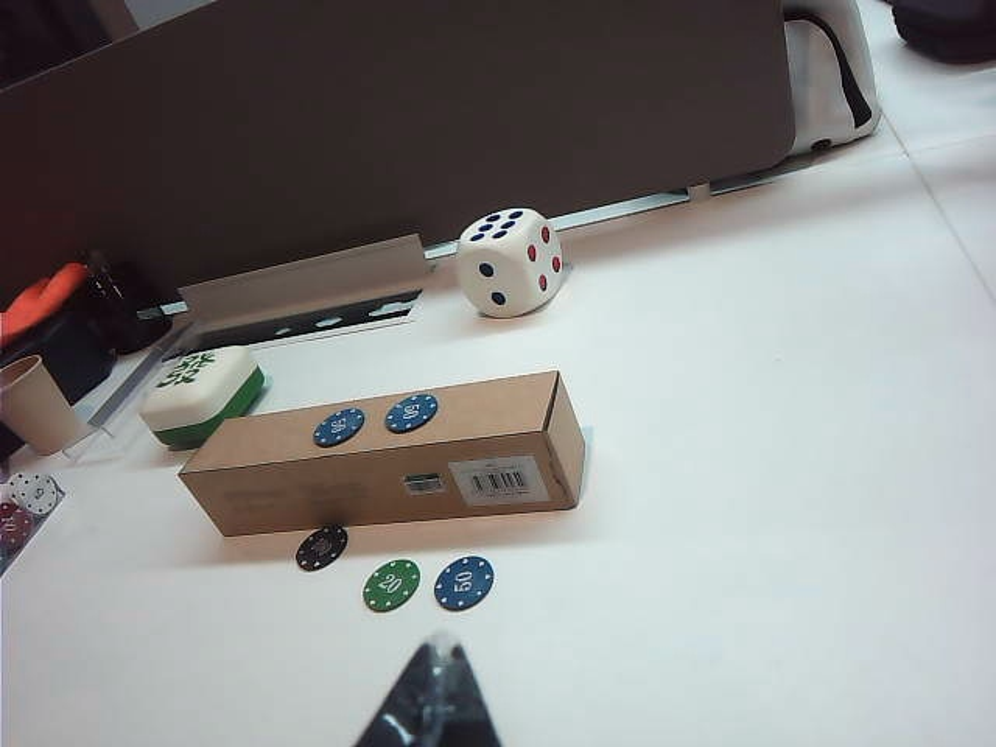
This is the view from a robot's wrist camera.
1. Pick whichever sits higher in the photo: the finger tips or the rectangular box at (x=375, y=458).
the rectangular box at (x=375, y=458)
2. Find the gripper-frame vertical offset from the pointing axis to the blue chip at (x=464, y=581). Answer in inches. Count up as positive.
-10.2
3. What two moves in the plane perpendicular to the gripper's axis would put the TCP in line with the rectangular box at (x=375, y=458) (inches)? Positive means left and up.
(+3.4, -8.5)
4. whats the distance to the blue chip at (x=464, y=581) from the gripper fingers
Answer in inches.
14.1
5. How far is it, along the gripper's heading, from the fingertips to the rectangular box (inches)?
12.3
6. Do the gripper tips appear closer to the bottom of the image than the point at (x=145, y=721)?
no
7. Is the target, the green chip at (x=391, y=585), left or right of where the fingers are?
left
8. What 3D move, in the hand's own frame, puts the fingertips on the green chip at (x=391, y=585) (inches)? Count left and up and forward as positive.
(+2.8, -10.9, +10.0)
